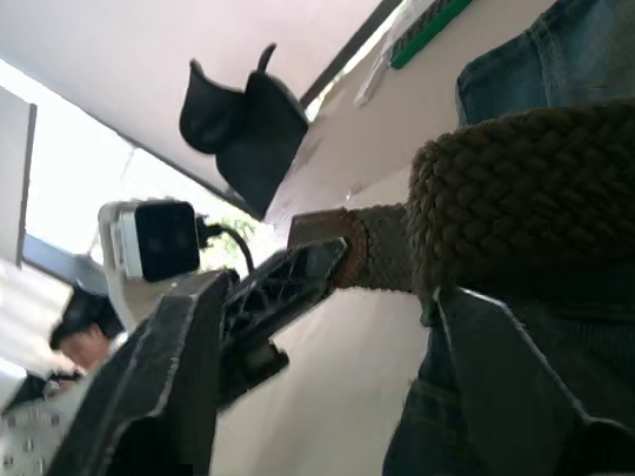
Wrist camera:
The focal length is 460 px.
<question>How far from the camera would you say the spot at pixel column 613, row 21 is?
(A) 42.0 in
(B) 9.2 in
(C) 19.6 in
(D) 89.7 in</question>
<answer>B</answer>
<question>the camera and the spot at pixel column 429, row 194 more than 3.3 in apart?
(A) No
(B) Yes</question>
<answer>B</answer>
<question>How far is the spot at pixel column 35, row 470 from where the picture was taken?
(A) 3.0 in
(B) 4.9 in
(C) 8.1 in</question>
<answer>C</answer>
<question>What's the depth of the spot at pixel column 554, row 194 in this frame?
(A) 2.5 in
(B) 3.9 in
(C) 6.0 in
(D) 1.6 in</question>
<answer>B</answer>
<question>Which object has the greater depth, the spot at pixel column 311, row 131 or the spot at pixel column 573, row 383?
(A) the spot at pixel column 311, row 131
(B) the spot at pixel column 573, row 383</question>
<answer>A</answer>
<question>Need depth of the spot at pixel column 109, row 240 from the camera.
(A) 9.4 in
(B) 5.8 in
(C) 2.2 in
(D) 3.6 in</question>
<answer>A</answer>
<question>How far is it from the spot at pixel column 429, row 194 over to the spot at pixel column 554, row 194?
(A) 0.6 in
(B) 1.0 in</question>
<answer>B</answer>
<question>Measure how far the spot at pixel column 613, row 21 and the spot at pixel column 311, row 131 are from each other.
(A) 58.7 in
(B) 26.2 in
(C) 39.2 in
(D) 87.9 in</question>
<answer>B</answer>
